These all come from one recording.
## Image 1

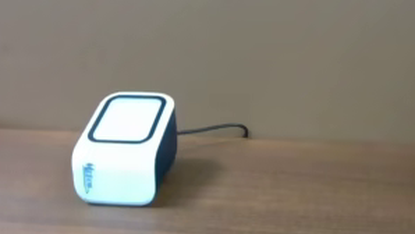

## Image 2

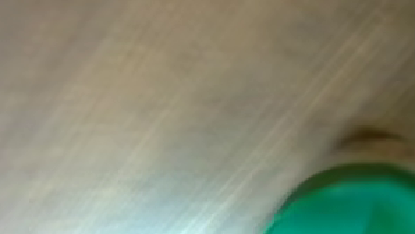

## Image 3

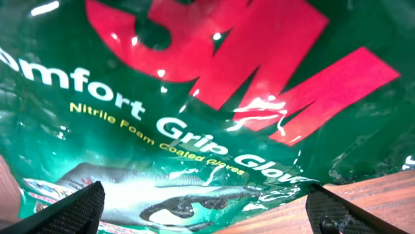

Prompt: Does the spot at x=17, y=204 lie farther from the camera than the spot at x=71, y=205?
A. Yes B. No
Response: A.

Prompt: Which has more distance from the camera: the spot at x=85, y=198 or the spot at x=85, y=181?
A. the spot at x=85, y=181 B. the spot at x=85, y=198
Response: A.

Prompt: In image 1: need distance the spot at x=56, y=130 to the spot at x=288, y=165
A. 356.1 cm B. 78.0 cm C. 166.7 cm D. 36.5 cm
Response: D.

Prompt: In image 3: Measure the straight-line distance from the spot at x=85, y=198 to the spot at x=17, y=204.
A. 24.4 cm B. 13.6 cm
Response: A.

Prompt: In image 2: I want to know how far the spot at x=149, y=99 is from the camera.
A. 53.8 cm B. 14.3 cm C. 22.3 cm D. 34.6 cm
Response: C.

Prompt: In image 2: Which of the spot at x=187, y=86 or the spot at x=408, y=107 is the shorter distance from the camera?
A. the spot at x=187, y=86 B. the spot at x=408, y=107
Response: B.

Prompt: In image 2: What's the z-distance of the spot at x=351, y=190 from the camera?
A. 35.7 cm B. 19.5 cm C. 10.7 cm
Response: C.

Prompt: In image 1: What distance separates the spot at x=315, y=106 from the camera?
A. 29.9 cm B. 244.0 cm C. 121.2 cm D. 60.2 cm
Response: D.

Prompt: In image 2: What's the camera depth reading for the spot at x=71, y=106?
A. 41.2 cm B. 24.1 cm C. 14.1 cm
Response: B.

